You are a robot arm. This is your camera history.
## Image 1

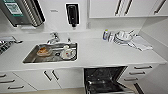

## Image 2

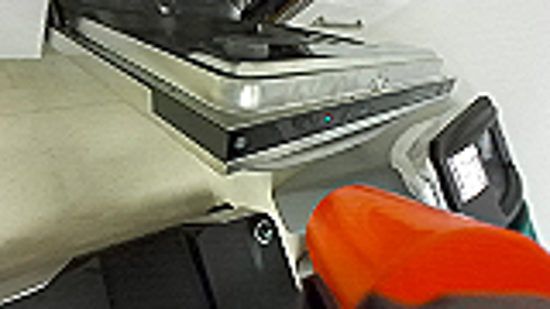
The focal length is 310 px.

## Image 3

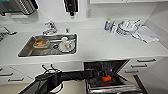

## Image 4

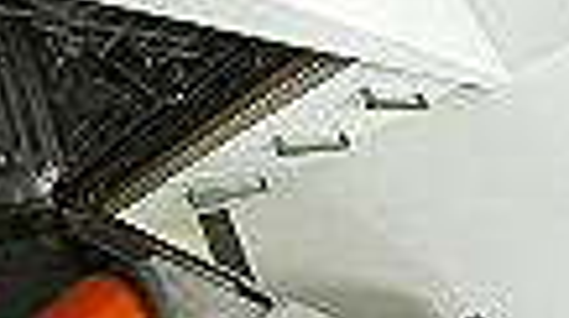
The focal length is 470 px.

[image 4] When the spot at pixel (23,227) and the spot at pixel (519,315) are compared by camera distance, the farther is the spot at pixel (519,315).
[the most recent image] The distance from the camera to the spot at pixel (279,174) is 1.16 m.
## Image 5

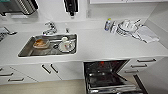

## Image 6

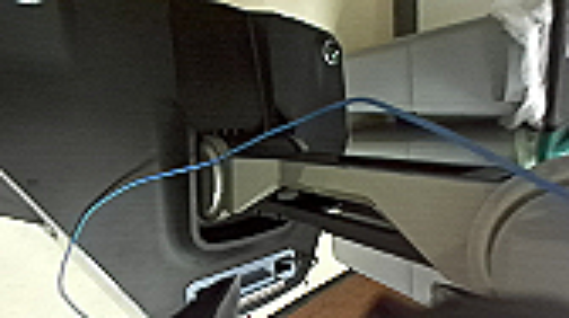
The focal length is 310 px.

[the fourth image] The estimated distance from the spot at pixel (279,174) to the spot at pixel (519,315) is 0.57 m.
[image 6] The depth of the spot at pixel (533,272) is 0.17 m.
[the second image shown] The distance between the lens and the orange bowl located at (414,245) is 0.11 m.
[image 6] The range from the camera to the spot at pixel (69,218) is 0.37 m.
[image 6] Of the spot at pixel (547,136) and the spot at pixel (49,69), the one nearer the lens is the spot at pixel (49,69).
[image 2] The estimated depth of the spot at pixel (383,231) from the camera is 0.13 m.
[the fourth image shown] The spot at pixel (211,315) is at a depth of 0.54 m.
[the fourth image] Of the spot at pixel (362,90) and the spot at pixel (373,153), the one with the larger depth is the spot at pixel (373,153).
